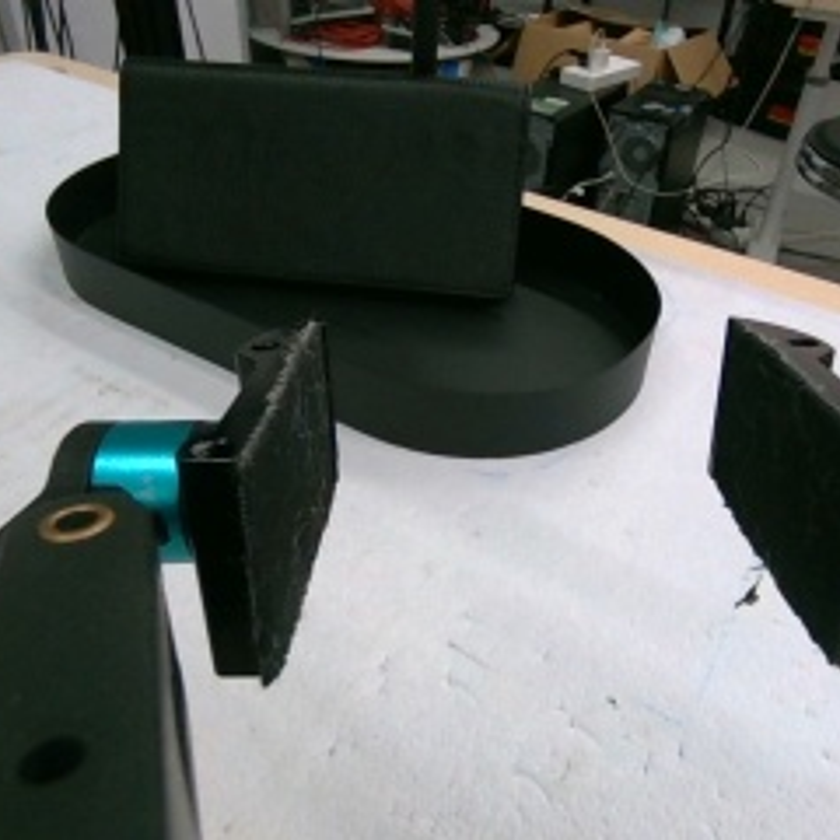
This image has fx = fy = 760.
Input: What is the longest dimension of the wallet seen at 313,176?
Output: approx. 18.3 cm
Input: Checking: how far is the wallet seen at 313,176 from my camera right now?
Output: approx. 34.0 cm
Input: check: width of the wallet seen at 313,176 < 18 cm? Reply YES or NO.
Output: YES
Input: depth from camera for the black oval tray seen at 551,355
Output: approx. 32.7 cm
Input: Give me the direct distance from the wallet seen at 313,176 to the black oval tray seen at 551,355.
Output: approx. 13.3 cm
